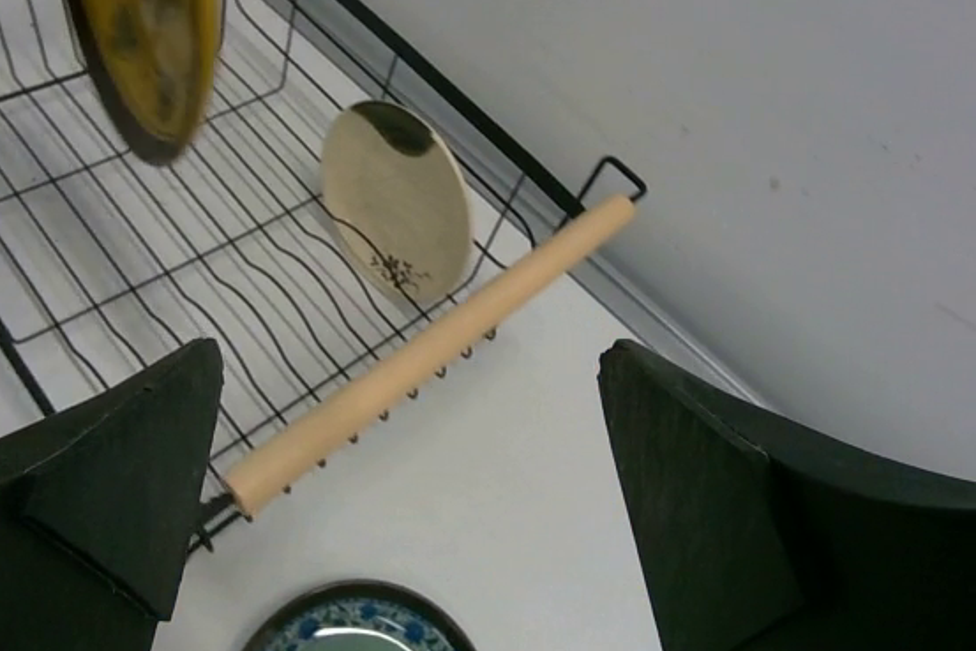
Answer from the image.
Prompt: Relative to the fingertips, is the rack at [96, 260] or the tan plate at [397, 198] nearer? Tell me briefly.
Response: The closer one is the tan plate.

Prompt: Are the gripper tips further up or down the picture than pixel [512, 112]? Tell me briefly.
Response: The gripper tips are further down in the picture.

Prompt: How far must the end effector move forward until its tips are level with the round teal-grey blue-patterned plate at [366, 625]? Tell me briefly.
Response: The round teal-grey blue-patterned plate at [366, 625]: 0.8 inches.

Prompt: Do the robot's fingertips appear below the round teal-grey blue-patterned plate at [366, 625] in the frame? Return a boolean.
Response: False.

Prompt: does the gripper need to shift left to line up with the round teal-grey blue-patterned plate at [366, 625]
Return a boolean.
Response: true

